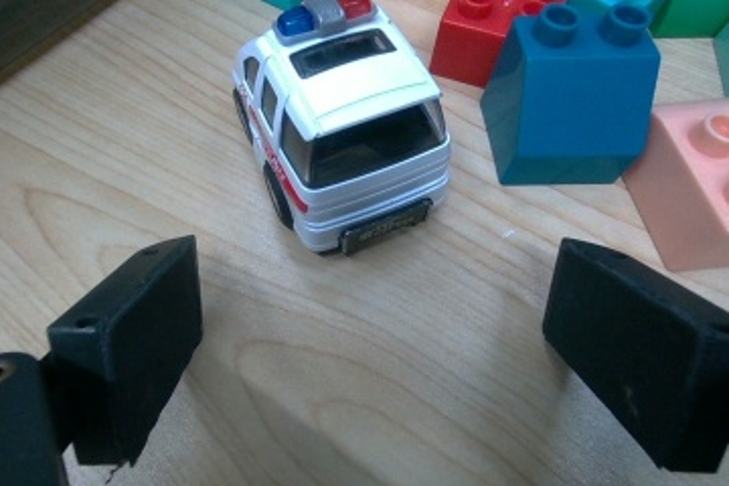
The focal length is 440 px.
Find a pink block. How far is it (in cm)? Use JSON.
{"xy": [691, 179], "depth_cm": 9.9}
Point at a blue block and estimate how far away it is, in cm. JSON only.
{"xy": [570, 92], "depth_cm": 10.4}
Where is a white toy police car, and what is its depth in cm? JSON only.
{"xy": [337, 94], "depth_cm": 8.4}
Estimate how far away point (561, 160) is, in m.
0.110
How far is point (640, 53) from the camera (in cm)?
10.2
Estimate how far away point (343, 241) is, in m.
0.102
